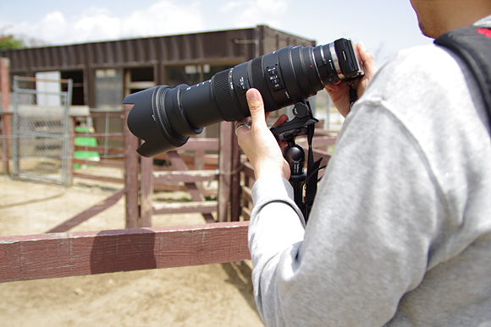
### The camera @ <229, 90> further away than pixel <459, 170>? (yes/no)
yes

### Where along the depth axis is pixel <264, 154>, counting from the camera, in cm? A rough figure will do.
It's 71 cm away.

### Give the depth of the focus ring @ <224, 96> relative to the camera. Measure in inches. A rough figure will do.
It's roughly 35 in from the lens.

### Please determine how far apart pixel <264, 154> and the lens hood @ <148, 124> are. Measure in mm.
About 297 mm.

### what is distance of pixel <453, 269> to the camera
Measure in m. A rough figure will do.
That's 0.52 m.

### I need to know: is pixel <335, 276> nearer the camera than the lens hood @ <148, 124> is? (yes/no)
yes

